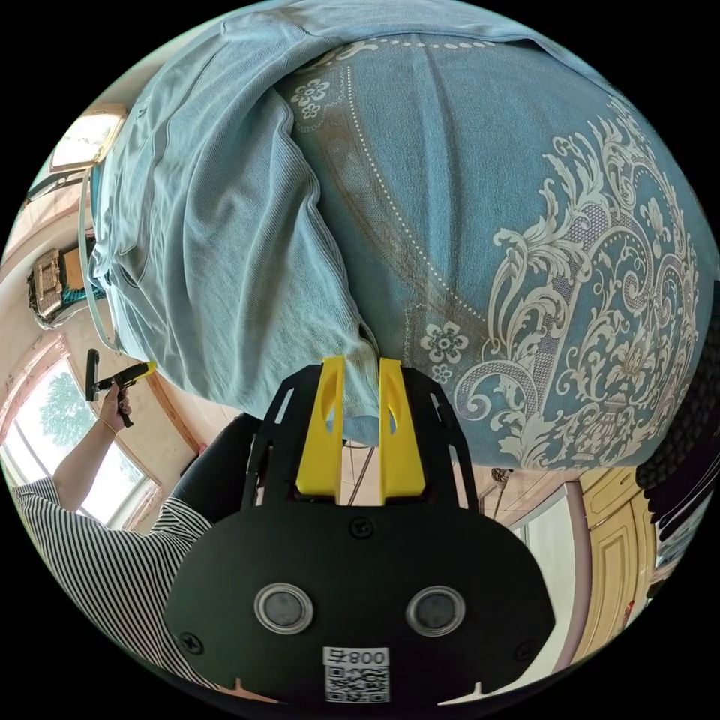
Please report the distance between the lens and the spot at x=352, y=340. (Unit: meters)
The distance between the lens and the spot at x=352, y=340 is 0.166 metres.
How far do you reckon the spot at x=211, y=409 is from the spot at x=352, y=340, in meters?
Between the spot at x=211, y=409 and the spot at x=352, y=340, the distance is 2.430 metres.
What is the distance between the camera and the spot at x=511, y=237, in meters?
Along the camera's viewing axis, the spot at x=511, y=237 is 0.103 metres out.
